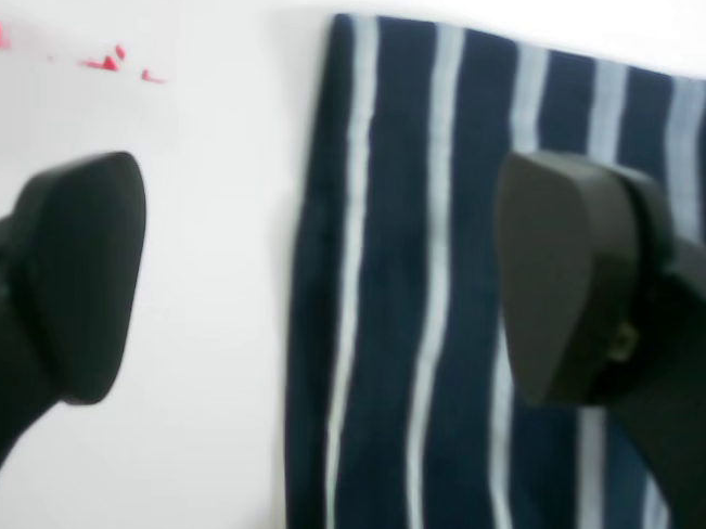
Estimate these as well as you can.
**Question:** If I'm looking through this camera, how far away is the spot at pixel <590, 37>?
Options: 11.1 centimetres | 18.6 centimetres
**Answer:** 18.6 centimetres

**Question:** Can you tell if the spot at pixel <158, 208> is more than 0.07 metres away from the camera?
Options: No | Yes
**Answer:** Yes

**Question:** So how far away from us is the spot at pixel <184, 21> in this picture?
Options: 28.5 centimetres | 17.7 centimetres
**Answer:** 17.7 centimetres

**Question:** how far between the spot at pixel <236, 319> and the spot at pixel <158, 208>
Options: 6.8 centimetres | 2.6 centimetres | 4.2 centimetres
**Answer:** 4.2 centimetres

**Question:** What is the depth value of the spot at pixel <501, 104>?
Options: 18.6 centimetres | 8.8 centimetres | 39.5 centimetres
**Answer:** 18.6 centimetres

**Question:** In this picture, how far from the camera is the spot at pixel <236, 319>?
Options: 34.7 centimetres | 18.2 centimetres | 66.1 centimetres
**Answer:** 18.2 centimetres

